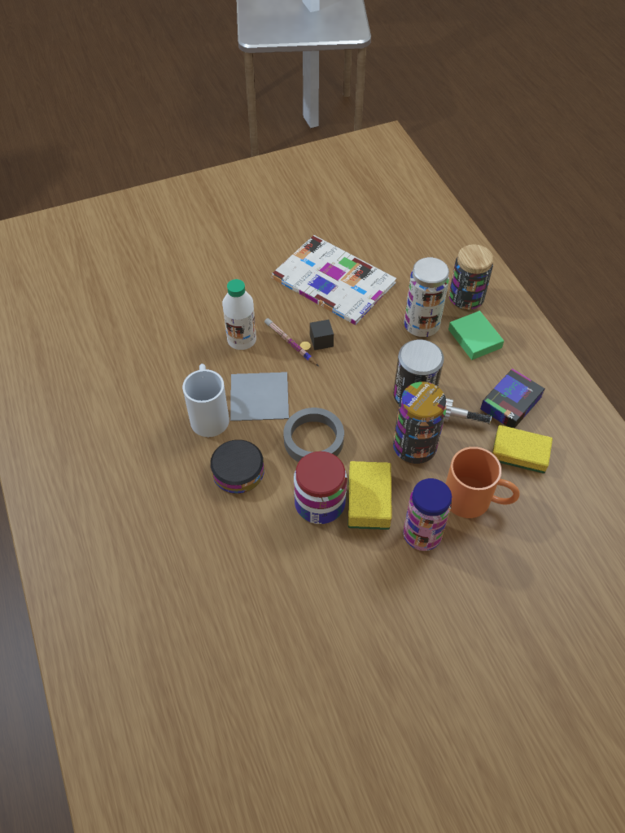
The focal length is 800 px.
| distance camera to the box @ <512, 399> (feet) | 4.5 |
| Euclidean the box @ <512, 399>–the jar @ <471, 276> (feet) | 0.8 |
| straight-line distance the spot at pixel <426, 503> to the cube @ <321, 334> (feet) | 1.4 |
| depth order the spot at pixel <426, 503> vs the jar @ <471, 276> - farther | jar @ <471, 276> |
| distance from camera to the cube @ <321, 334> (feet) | 4.7 |
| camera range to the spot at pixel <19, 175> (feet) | 9.7 |
